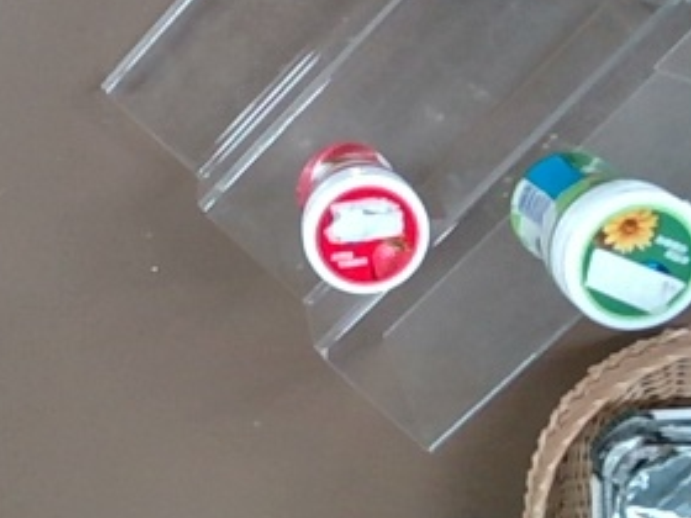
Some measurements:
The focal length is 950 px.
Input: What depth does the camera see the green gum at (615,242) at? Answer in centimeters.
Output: 36.4
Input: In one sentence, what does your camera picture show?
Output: It shows a red-topped container and a green-topped container on a transparent tiered stand, with part of a wicker basket in the corner.
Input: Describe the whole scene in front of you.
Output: Two small containers with white-rimmed lids, one with a red top and one with a green top, sit on a clear, stepped plastic stand. The stand rests on a plain brown surface. At the lower right, part of a woven basket holds something shiny and silvery.
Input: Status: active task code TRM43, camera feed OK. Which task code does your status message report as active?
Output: The active task code is TRM43.
